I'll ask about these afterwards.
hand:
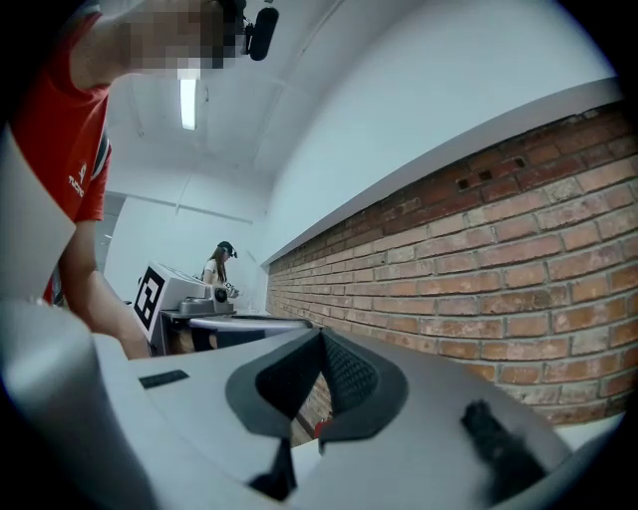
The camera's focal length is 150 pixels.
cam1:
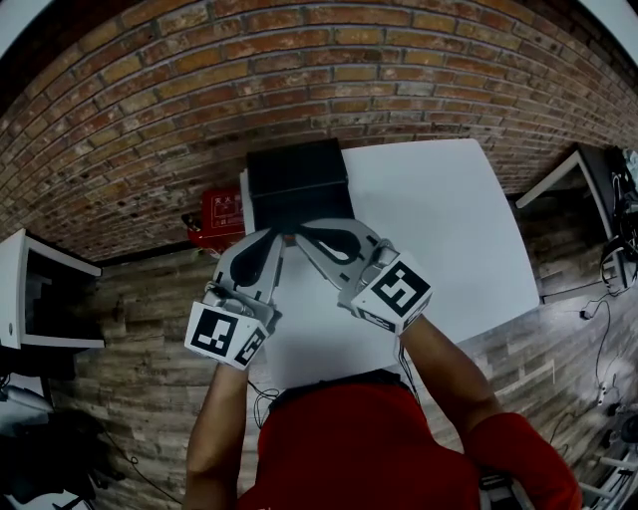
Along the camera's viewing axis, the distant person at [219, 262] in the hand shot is 5 ft out.
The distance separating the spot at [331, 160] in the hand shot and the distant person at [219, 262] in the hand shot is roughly 5 ft.
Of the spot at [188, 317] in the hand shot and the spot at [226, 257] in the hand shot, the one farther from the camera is the spot at [226, 257] in the hand shot.
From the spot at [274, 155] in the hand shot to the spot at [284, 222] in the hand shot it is 5 ft.
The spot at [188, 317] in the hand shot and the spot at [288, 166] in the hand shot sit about 7 ft from each other.
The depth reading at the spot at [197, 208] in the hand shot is 6 ft.
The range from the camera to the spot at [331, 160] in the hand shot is 3 ft.
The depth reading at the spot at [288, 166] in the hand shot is 6 ft.
